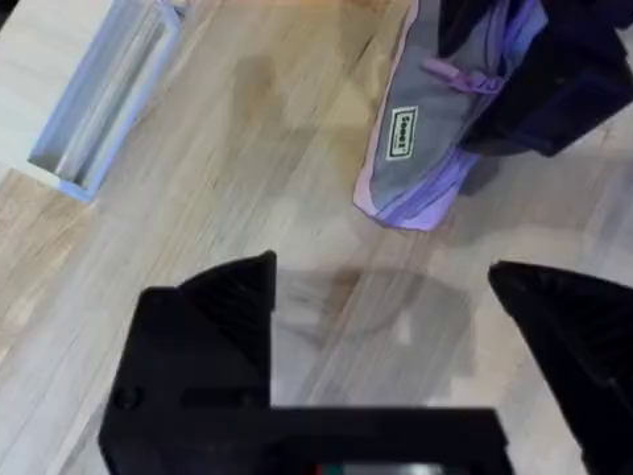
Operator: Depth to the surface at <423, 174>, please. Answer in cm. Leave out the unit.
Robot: 35.3
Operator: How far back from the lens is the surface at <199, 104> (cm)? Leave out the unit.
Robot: 42.3
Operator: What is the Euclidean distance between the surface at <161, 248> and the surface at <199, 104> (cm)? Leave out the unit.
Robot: 13.3
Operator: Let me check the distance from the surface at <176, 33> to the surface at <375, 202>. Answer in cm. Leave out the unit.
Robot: 24.0
